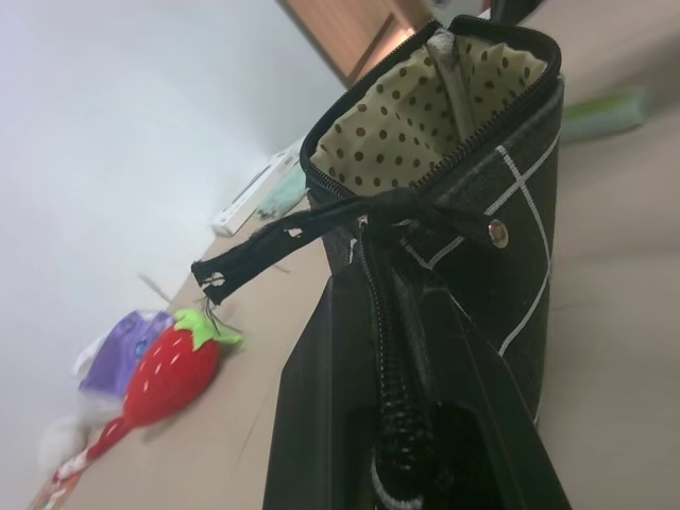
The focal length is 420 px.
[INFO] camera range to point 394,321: 67 mm
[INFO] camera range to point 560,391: 160 mm
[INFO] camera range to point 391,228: 95 mm
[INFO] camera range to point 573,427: 148 mm
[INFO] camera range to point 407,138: 182 mm
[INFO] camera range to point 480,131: 114 mm
